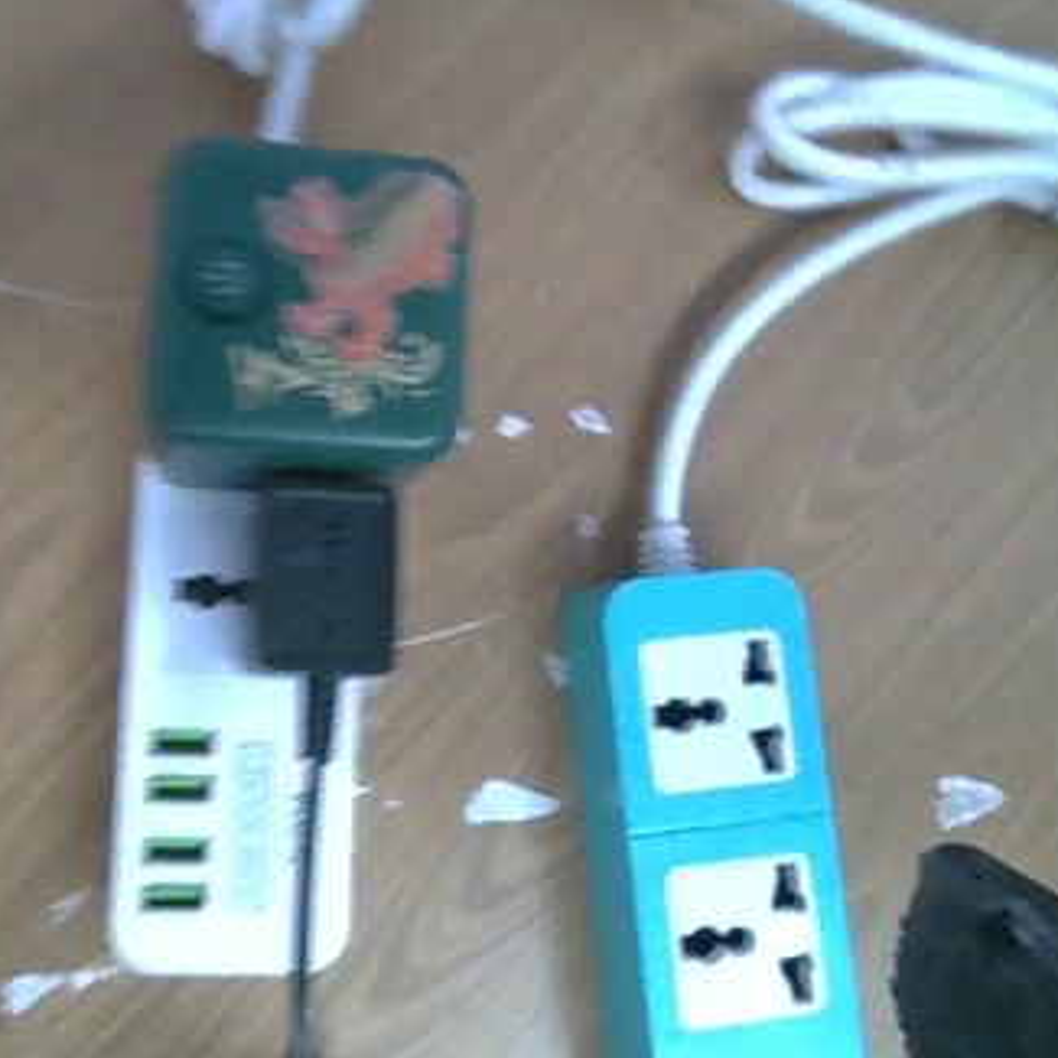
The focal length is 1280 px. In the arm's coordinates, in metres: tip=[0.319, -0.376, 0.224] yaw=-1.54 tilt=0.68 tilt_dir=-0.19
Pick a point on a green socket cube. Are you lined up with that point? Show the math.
Green socket cube: at (307, 284)
Spot straight below the gripper: (236, 823)
Offset right in the picture ≈ 0.007 m
Offset up in the picture ≈ 0.093 m
Picture right, in the arm's axes = (cos(yaw), sin(yaw)) = (cos(-1.54), sin(-1.54)) = (0.031, -1.000)
Picture up, in the arm's axes = (-sin(yaw), cos(yaw)) = (1.000, 0.031)
Move = offset right × picture right + offset up × picture up = 0.007 × (0.031, -1.000) + 0.093 × (1.000, 0.031) = (0.093, -0.004) m
Goal = tip + move = (0.319, -0.376) + (0.093, -0.004) = (0.412, -0.380) m
Distance to move = √(0.093² + (-0.004)²) = 0.093 m
Lined up (within 0.02 m)? 0.093 ≥ 0.02, so no
